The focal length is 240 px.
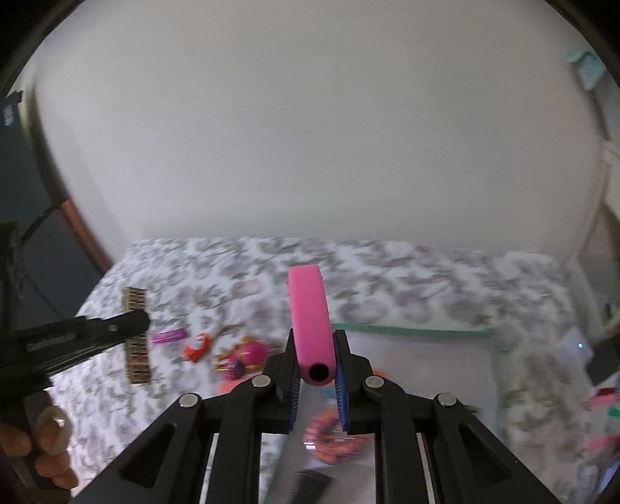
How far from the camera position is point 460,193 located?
339 mm

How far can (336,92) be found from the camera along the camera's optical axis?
30.0 centimetres

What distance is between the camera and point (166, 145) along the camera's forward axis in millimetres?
457

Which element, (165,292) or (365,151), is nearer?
(365,151)

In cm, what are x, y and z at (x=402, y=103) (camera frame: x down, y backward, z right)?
(-26.1, -28.1, 13.6)

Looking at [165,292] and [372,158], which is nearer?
[372,158]

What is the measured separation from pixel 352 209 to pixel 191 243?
446 millimetres

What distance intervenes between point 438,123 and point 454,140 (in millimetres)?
38

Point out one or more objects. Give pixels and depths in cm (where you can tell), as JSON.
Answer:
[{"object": "orange ring", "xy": [333, 438]}, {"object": "pink headband", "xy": [310, 310], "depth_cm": 9.8}]

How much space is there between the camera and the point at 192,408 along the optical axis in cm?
6.2

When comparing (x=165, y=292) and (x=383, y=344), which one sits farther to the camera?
(x=165, y=292)

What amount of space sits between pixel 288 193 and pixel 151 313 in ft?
1.303

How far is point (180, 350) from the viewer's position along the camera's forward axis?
35.3cm

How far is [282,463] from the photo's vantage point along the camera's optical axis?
0.692ft

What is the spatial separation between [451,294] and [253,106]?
47.1 centimetres

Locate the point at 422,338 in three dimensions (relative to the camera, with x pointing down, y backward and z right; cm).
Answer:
(8.4, -27.8, 14.0)

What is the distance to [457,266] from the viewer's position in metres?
0.358

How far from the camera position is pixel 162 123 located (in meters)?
0.414
